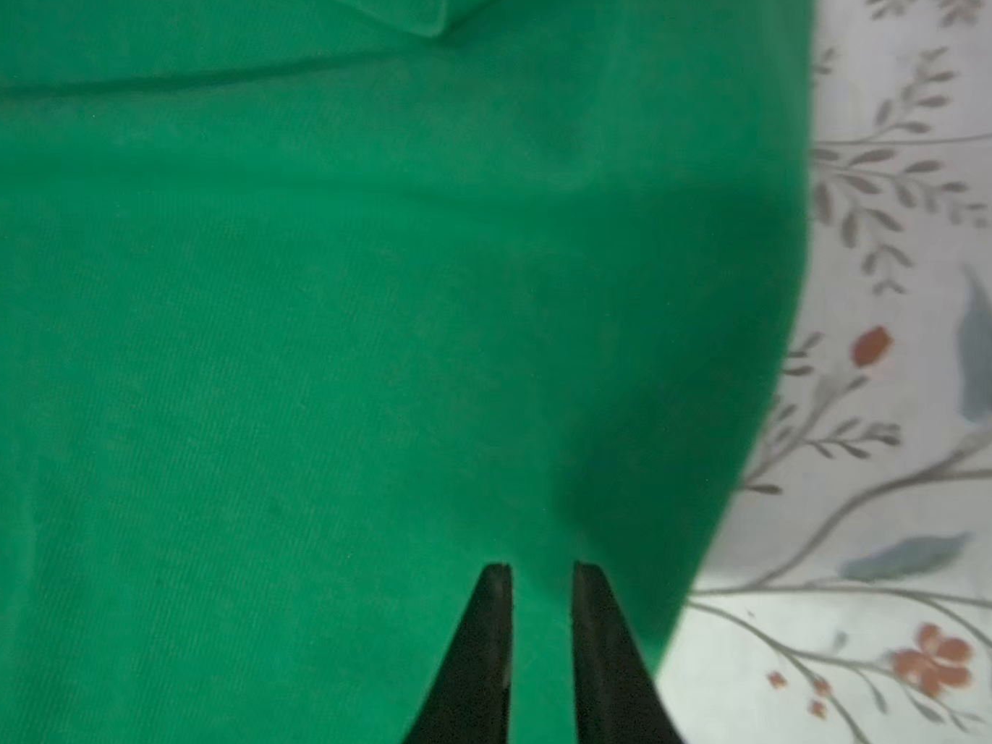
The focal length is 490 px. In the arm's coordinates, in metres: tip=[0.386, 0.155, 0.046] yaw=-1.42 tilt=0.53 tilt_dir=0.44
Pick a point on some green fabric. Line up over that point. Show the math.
Green fabric: at (304, 307)
Where the gripper would land: (557, 535)
Gap right in the image ~ -0.062 m
Gap up in the image ~ 0.054 m
Image right, in the arm's axes = (cos(yaw), sin(yaw)) = (cos(-1.42), sin(-1.42)) = (0.150, -0.989)
Image up, in the arm's axes = (-sin(yaw), cos(yaw)) = (0.989, 0.150)
Move = gap right * image right + gap up * image up = -0.062 * (0.150, -0.989) + 0.054 * (0.989, 0.150) = (0.044, 0.069) m
New position = tip + move = (0.386, 0.155) + (0.044, 0.069) = (0.430, 0.224) m
Length of the move = sqrt(0.044**2 + 0.069**2) = 0.082 m
Lined up to begin with (within 0.02 m)? 0.082 >= 0.02, so no
